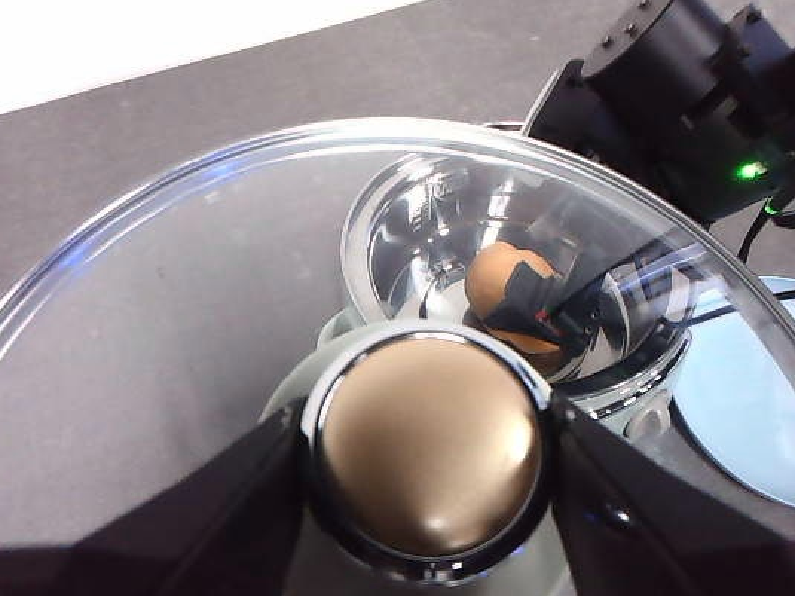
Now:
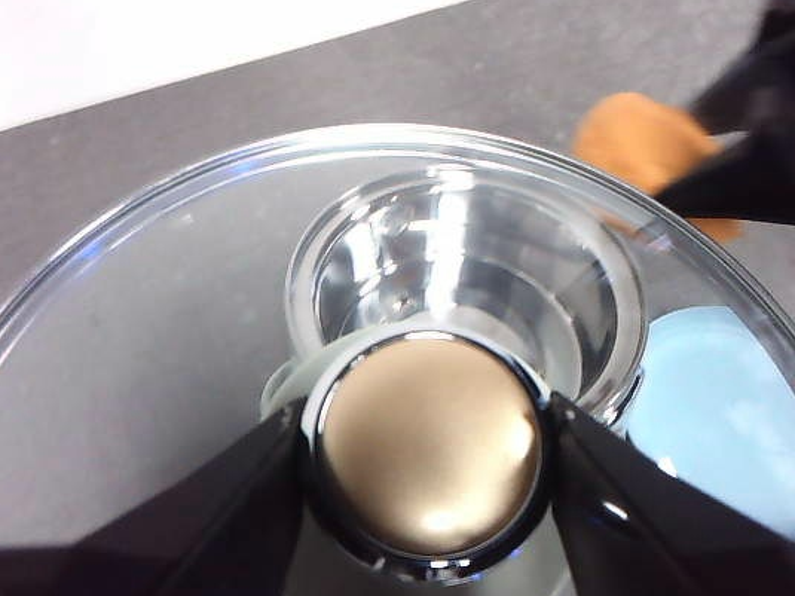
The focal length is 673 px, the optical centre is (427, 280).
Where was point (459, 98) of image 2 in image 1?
[515, 70]
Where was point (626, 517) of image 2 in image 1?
on the gripper
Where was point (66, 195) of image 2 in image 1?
[135, 156]
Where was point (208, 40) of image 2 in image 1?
[271, 10]
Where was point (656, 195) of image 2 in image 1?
hidden
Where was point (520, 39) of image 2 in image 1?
[579, 11]
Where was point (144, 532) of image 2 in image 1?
on the gripper
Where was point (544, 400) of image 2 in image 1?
moved
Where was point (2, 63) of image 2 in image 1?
[77, 28]
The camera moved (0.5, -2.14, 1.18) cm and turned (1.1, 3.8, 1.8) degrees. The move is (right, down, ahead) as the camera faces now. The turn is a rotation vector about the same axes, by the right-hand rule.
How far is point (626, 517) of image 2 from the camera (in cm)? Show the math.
In image 1: it moves with the camera, so can't triangulate
Estimated depth ~ 9.3 cm
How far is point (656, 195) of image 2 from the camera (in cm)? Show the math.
In image 1: hidden, so can't triangulate
Estimated depth ~ 31.1 cm
